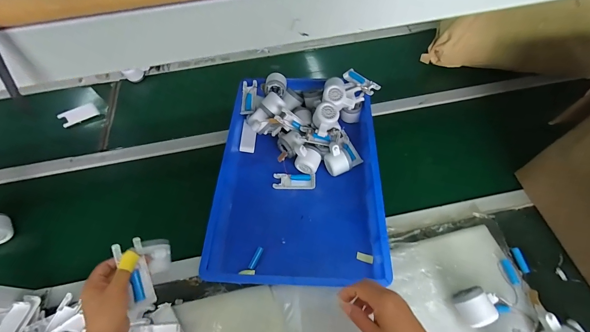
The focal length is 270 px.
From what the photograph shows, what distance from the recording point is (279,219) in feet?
2.089

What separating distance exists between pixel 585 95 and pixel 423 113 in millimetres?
319

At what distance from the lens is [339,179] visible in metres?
0.670

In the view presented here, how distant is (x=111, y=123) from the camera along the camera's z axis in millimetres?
836

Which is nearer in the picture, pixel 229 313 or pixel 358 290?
pixel 358 290

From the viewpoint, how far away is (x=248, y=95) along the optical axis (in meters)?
0.754

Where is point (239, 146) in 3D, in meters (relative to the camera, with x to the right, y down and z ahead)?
(-0.149, -0.051, 0.725)

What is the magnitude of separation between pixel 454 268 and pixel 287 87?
596 millimetres

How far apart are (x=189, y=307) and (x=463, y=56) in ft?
3.188

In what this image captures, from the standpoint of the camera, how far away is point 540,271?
1.839 feet

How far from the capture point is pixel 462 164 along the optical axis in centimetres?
67.6

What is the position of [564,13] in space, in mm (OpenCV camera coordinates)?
(676, -381, 676)

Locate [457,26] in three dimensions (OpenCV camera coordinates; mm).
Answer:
(465, -400, 776)

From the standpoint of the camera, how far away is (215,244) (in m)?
0.557

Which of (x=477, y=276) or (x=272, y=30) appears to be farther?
(x=477, y=276)

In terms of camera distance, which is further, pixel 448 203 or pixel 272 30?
pixel 448 203

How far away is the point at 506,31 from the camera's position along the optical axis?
709 millimetres

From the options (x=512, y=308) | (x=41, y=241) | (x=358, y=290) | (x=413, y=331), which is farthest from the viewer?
(x=41, y=241)

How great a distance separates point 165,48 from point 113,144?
0.768m

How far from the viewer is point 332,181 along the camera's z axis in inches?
26.39

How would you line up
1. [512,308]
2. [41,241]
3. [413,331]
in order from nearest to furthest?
[413,331], [512,308], [41,241]

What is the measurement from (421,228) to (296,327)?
1.118 ft
